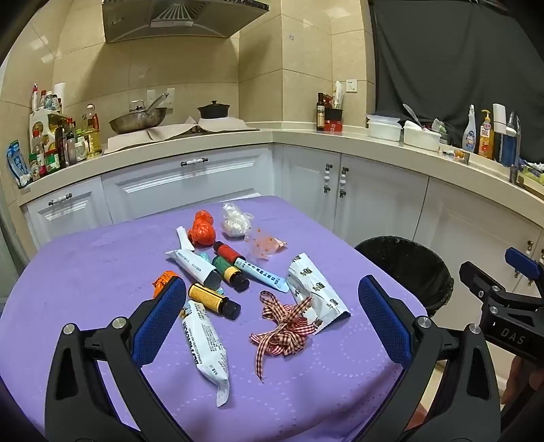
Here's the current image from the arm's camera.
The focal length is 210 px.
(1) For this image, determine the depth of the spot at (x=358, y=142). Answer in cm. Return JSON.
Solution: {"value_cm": 62.8}
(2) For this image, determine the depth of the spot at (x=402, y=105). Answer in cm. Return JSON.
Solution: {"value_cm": 92.2}
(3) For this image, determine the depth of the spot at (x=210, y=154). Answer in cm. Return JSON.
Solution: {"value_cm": 83.9}
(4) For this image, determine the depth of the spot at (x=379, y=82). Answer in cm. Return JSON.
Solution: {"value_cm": 99.7}
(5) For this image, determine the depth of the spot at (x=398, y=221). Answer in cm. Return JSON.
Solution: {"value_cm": 61.6}
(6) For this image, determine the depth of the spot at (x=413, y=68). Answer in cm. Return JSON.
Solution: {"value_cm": 76.8}
